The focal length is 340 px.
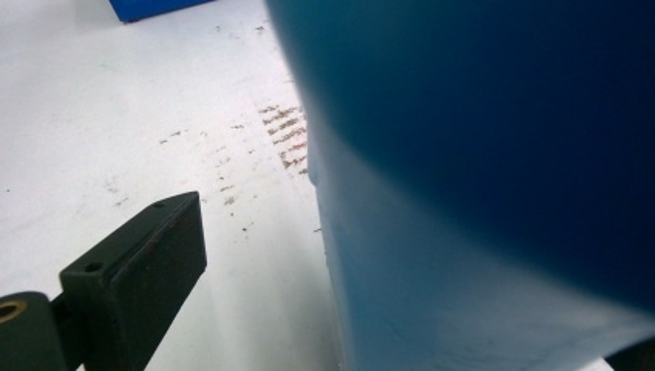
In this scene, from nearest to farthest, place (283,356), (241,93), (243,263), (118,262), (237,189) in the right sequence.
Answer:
(118,262), (283,356), (243,263), (237,189), (241,93)

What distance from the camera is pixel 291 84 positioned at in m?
0.265

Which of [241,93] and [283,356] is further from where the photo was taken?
[241,93]

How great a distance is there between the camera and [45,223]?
0.654 feet

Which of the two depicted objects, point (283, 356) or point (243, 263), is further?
point (243, 263)

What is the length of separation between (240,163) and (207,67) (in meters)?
0.117

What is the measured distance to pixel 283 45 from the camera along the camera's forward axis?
0.291 m

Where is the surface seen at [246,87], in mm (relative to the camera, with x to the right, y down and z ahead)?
(-64, -78, 266)

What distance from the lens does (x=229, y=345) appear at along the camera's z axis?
154mm

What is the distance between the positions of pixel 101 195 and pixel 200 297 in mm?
101

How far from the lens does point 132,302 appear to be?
0.063 m

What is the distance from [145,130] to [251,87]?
0.275ft

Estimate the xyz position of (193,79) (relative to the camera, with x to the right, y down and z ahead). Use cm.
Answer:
(-11.0, -8.7, 27.6)

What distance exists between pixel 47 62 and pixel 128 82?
9.6 centimetres

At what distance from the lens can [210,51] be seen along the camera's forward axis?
29.8 cm

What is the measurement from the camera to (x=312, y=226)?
0.188 meters

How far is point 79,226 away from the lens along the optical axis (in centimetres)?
19.7
